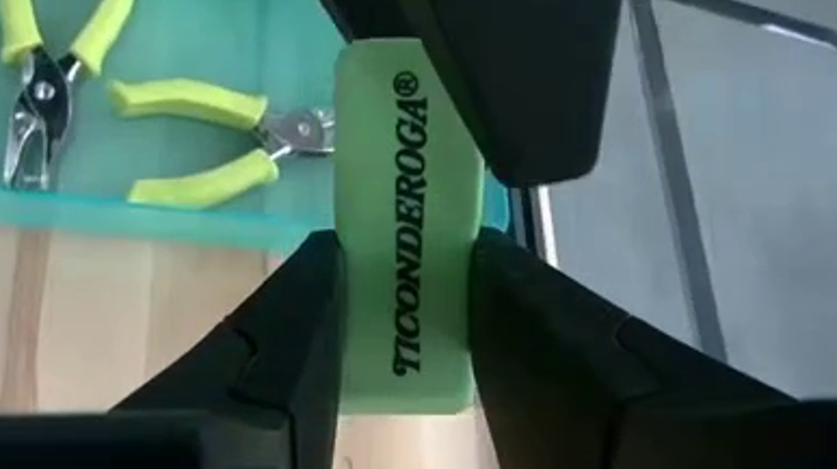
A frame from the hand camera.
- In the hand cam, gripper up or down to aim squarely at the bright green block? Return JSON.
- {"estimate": "up"}
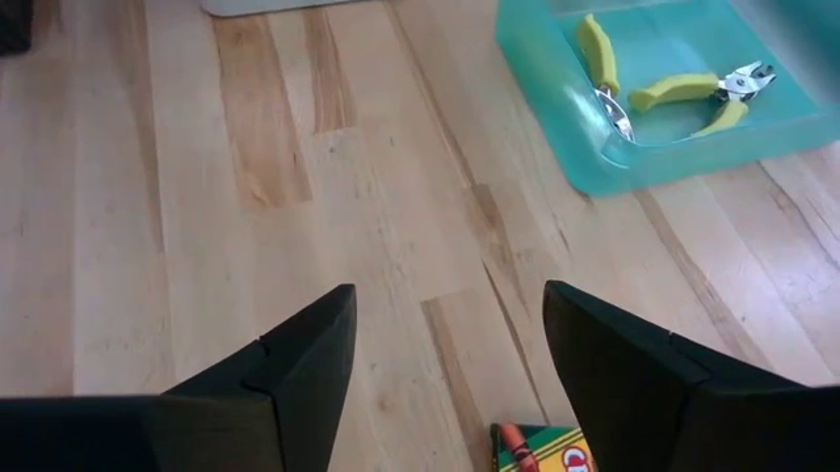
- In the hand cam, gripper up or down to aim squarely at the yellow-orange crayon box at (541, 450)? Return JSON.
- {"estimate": "down"}
